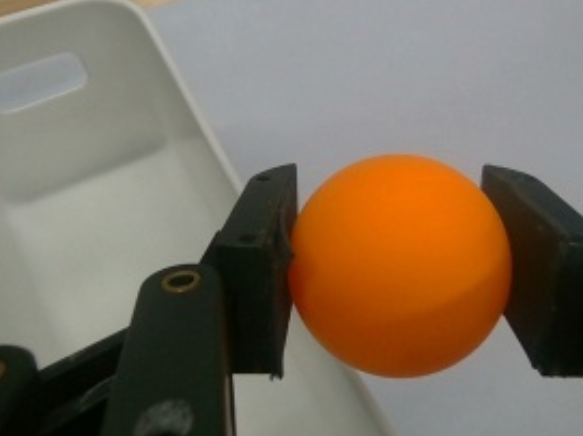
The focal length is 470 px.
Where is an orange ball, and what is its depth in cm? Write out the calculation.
Pixel: (401, 269)
Endpoints: (320, 186), (478, 344)
Size in the image = √((478 − 320)² + (344 − 186)²) = 223 px
Actual size ≈ 4.2 cm
Depth = focal length × actual size ÷ size in the image = 470 × 4.2 ÷ 223 = 8.9 cm
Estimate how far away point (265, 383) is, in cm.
21.8
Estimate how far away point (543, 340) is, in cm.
8.0
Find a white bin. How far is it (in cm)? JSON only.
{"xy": [61, 181], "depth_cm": 23.7}
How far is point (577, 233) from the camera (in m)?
0.075
